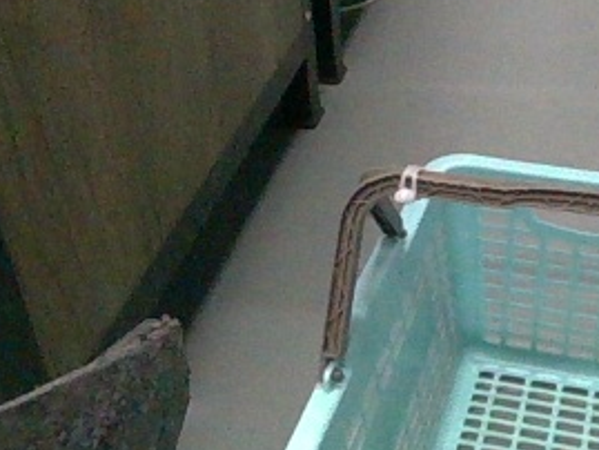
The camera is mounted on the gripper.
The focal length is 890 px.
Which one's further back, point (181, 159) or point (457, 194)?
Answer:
point (181, 159)
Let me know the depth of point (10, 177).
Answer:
55.6 cm
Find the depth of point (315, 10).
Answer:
118.7 cm
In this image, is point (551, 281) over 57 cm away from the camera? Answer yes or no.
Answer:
yes
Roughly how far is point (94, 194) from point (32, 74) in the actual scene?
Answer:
11.2 cm
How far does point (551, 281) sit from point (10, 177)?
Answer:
42.2 cm
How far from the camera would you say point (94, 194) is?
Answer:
65.0 cm
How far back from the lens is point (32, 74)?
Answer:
56.5 cm
